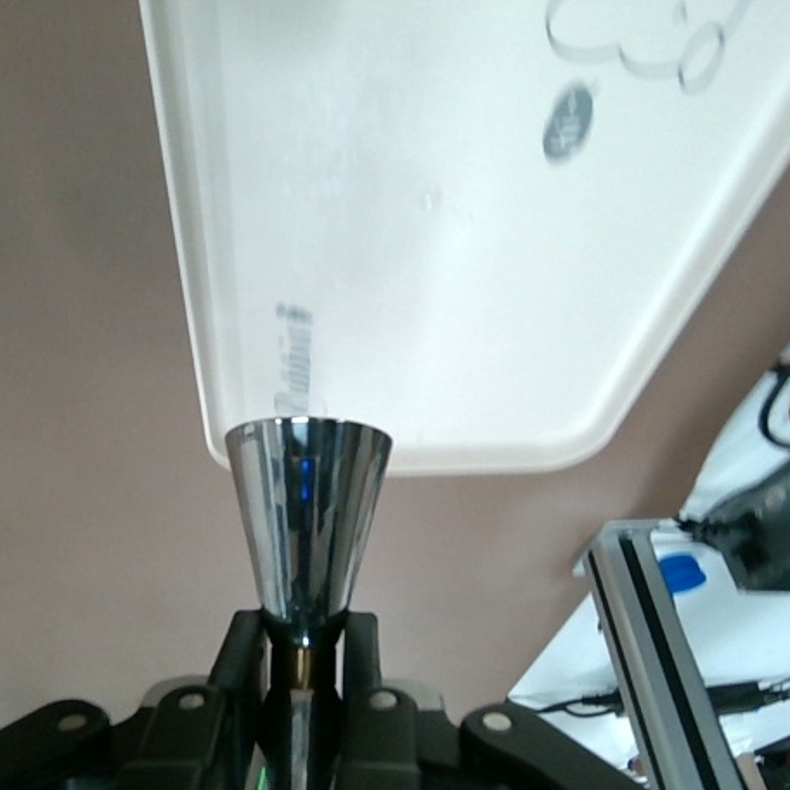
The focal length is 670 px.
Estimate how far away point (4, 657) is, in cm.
61.6
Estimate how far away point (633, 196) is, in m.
0.262
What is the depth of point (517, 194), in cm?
25.8
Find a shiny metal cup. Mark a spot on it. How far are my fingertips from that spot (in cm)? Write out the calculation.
Where the fingertips would meet: at (302, 677), depth ≈ 16.4 cm
Shiny metal cup: at (307, 472), depth ≈ 14.1 cm
Ahead = object depth - fingertip depth = 14.1 - 16.4 = -2.3 cm
Right of the fingertips ≈ 0.2 cm
Down from the fingertips ≈ -5.2 cm
Straight-line distance = √(ahead² + right² + down²) = √((-2.3)² + 0.2² + (-5.2)²) = 5.7 cm
